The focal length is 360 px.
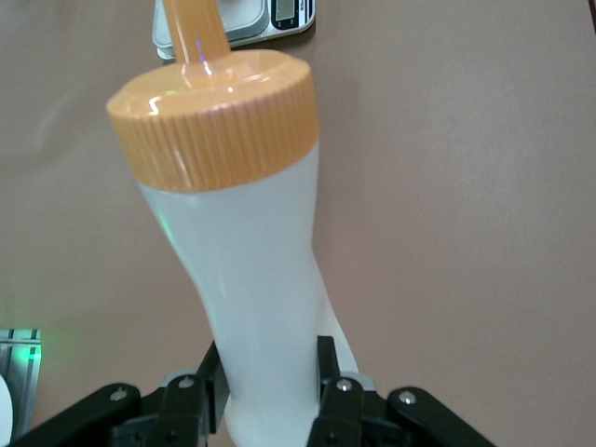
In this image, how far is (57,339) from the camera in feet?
1.413

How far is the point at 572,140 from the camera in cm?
31.1

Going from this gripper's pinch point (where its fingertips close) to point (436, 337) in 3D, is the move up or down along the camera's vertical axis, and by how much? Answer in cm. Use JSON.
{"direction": "down", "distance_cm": 3.8}

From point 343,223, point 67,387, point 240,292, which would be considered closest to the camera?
point 240,292

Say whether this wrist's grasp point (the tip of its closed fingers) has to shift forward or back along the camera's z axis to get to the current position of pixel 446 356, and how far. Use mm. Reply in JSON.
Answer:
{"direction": "forward", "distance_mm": 142}

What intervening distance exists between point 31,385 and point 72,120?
1.131 ft

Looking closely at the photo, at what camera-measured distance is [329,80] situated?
1.289 ft

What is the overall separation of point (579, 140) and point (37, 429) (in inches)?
15.72

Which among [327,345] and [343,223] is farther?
[343,223]

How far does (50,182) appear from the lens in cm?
48.6

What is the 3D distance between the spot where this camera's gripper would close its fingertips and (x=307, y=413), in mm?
37

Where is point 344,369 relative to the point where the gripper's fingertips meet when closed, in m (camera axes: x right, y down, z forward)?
(0.046, 0.056, 0.125)

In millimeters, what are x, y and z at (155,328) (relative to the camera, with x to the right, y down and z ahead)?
(-160, 114, 394)

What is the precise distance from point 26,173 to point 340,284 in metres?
0.471

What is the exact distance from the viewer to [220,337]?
0.383ft

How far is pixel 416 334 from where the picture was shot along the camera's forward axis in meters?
0.316

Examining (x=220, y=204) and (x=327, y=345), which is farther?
(x=327, y=345)

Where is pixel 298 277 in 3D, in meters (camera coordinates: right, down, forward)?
(-0.001, 0.034, 0.239)

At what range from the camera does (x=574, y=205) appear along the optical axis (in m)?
0.301

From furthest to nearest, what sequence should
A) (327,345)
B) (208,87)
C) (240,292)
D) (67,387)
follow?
1. (67,387)
2. (327,345)
3. (240,292)
4. (208,87)

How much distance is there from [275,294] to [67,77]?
1.902ft

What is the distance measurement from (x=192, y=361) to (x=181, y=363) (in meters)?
0.014

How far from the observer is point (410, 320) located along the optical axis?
1.052 feet

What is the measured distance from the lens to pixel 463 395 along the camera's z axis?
0.297 m

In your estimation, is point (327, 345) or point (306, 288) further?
point (306, 288)

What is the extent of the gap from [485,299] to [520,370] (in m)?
0.060

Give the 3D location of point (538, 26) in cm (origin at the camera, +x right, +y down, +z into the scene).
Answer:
(22.6, -18.8, 33.9)
